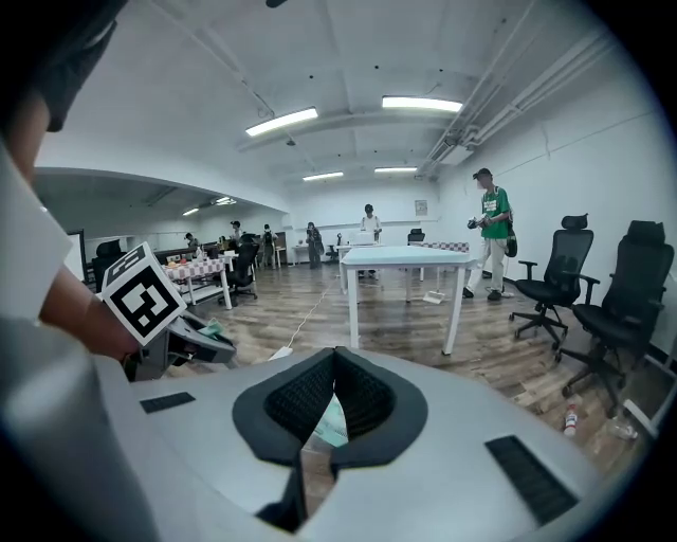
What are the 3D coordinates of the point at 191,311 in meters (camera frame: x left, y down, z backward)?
(2.263, 0.680, -1.961)

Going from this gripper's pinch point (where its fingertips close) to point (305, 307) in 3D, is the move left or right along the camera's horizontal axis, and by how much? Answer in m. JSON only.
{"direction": "left", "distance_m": 0.417}

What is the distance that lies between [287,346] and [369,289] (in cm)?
180.8

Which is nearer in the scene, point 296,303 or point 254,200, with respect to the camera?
point 296,303

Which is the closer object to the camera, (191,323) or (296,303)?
(191,323)

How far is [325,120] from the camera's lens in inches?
104.72

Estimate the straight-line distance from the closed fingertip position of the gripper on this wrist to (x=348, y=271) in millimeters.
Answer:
866

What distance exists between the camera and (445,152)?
2.93 metres

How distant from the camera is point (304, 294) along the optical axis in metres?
2.67

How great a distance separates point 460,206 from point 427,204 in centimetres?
159.6

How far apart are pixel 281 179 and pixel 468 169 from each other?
583.6 centimetres

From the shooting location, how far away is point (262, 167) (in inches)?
165.42

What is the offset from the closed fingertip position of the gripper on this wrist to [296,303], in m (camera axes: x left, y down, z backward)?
(0.576, 0.464, -2.203)

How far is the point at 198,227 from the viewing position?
220.19 inches

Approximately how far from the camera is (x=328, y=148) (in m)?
3.87

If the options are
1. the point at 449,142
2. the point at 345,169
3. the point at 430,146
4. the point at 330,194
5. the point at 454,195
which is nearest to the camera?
the point at 449,142

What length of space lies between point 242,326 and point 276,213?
5117mm

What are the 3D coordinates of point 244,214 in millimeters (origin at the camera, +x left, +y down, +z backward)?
(3476, -2075, -5452)

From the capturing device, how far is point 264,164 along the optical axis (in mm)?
4201

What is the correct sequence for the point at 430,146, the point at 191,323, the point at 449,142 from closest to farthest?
the point at 191,323, the point at 449,142, the point at 430,146

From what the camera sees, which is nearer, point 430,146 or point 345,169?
point 430,146

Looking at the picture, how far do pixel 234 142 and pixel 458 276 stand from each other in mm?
4990

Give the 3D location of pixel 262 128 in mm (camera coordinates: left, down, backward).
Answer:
(1188, -2283, -1965)

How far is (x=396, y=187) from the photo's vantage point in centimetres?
529.9

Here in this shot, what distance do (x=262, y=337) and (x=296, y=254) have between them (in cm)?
507.0

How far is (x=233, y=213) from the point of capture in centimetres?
539.5

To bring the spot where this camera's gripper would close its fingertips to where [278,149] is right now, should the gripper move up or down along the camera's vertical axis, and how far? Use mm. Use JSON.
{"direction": "up", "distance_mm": 3256}
